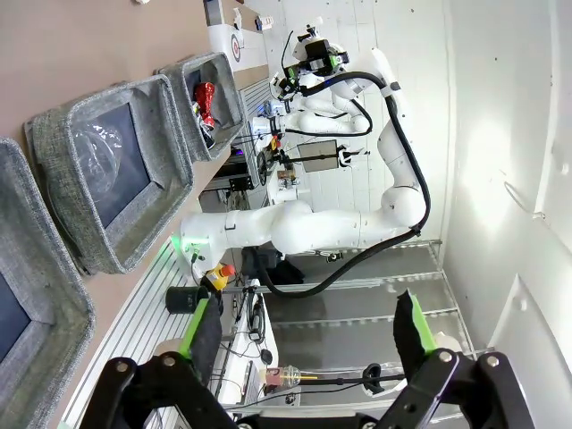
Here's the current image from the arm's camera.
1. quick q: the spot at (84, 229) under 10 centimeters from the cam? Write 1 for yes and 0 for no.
0
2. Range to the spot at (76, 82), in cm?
36
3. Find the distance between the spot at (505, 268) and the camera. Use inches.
100
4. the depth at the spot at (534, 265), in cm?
208
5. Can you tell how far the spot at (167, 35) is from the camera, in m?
0.63
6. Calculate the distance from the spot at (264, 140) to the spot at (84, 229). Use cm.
184
